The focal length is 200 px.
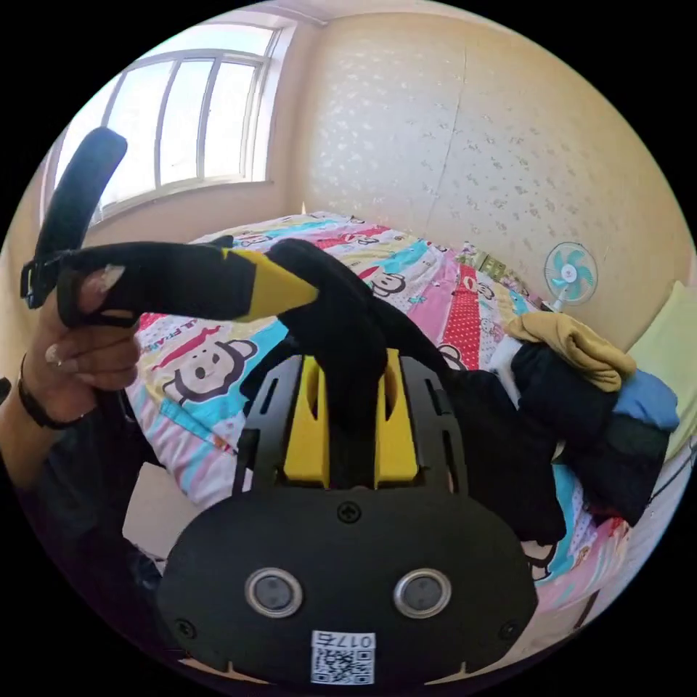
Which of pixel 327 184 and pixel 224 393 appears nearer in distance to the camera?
pixel 224 393

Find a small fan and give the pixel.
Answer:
(570, 274)

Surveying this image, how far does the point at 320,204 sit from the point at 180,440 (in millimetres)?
1951

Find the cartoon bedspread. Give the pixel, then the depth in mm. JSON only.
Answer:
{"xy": [406, 261], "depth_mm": 855}

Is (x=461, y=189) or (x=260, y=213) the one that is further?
(x=260, y=213)

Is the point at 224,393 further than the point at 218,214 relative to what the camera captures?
No

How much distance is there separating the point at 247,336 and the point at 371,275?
0.45 meters

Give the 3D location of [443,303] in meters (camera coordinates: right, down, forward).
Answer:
(0.321, -0.176, 0.625)

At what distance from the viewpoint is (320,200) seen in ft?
4.86

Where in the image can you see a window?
(181, 116)

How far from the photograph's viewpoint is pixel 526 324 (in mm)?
387

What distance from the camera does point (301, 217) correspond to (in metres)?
1.24

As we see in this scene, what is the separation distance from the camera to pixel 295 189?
1.51 m

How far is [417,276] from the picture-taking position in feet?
2.47

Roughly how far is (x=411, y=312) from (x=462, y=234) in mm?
1118

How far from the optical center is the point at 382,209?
4.294 feet

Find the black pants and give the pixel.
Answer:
(501, 450)

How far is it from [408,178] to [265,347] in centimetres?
155.1

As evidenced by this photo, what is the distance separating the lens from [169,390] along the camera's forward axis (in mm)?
241

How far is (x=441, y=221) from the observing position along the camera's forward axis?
1.15 m

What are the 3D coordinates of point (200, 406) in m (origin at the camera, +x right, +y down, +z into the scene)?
(-0.209, 0.071, 0.238)
